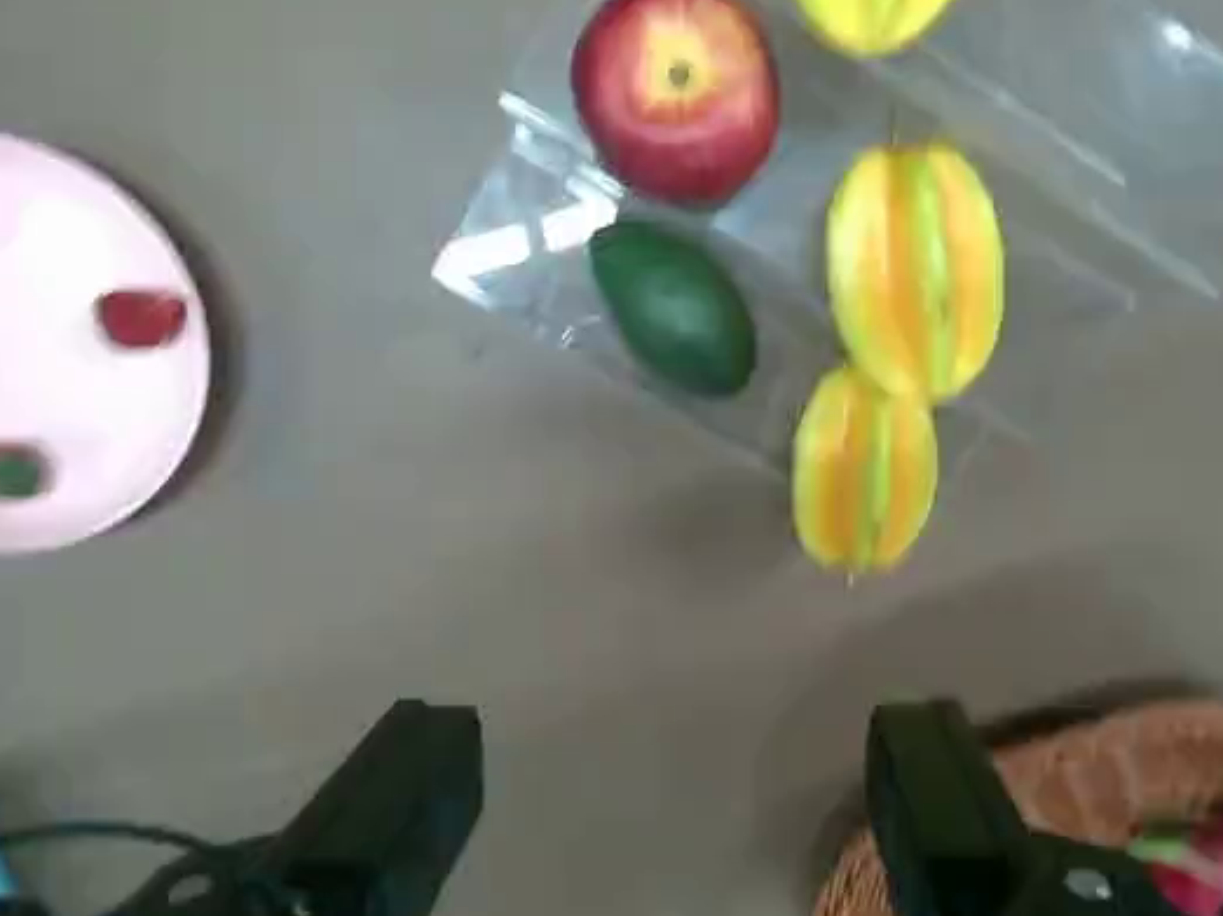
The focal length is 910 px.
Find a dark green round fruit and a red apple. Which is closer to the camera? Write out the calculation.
Dark green round fruit: at (675, 305), depth ≈ 40.3 cm
Red apple: at (671, 71), depth ≈ 31.2 cm
Compare the depths: 31.2 < 40.3
Closer to the camera: red apple
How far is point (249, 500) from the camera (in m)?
0.48
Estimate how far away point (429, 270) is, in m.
0.47
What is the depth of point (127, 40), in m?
0.43
